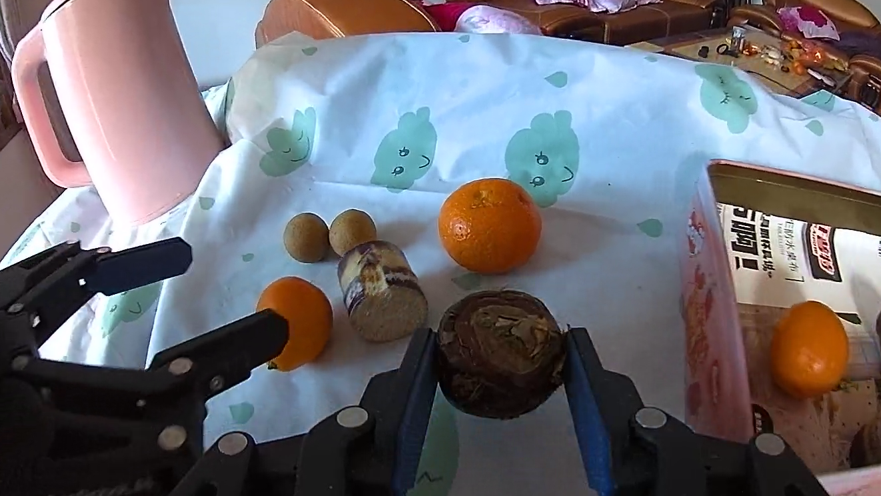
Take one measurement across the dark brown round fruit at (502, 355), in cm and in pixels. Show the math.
Real span ≈ 3.8 cm
Opposite edges: (502, 289), (502, 419)
Apparent span = 419 - 289 = 130 px
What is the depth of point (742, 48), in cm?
146.6
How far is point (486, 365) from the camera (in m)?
0.10
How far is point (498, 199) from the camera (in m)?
0.18
